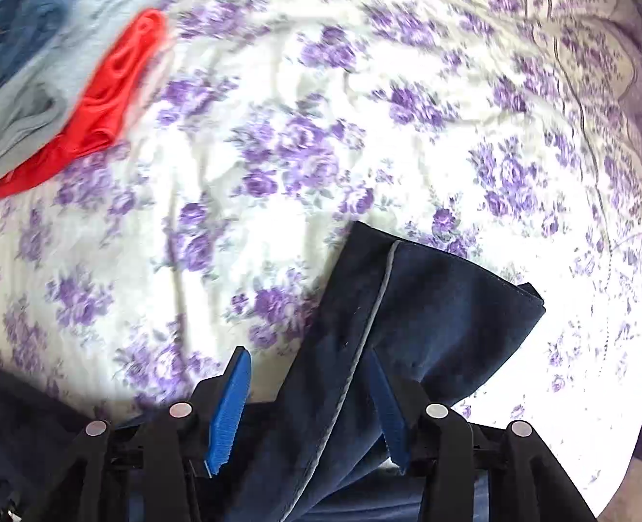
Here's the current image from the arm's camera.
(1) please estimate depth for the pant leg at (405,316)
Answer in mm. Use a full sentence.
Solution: In this image, the depth of the pant leg at (405,316) is roughly 186mm.
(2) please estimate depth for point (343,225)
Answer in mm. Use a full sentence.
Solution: In this image, the depth of point (343,225) is roughly 198mm.
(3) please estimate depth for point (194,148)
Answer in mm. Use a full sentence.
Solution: In this image, the depth of point (194,148) is roughly 193mm.
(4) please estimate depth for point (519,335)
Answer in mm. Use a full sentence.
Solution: In this image, the depth of point (519,335) is roughly 184mm.
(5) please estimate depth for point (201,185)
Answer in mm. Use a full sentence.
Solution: In this image, the depth of point (201,185) is roughly 192mm.
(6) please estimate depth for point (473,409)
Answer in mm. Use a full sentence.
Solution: In this image, the depth of point (473,409) is roughly 196mm.
